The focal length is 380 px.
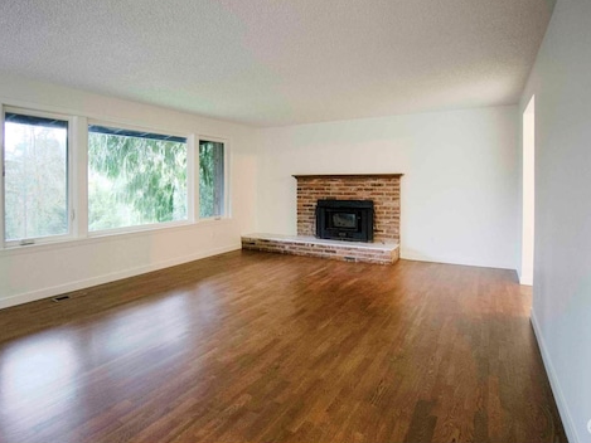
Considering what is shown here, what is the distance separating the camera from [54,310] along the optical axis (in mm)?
3813

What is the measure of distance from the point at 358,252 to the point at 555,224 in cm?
387

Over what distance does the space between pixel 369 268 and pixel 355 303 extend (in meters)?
1.84

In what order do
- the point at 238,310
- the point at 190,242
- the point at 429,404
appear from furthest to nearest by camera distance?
1. the point at 190,242
2. the point at 238,310
3. the point at 429,404

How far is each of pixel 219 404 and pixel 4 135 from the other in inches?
147

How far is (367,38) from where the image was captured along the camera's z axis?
122 inches

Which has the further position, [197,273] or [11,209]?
[197,273]

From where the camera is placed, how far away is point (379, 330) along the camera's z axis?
11.2 ft

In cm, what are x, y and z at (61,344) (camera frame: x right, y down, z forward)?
(-191, 100, 298)

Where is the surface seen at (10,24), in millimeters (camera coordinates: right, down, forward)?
(-2095, -1449, 2662)

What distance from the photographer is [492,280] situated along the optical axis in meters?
5.31

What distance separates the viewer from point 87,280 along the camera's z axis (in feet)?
15.5

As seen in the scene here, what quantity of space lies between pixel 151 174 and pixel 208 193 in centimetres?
134

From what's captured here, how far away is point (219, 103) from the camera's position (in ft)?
17.9

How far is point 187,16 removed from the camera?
8.64ft

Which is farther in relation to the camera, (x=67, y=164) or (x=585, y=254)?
(x=67, y=164)

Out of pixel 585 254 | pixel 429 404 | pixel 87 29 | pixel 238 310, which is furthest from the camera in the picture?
pixel 238 310

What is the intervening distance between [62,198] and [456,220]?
577 centimetres

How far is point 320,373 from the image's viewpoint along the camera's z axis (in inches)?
103

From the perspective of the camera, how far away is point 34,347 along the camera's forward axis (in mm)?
2897

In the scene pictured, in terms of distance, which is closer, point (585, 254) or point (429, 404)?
point (585, 254)

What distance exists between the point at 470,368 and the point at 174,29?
3.27 metres

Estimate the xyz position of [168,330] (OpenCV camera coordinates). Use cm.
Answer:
(-113, 96, 331)
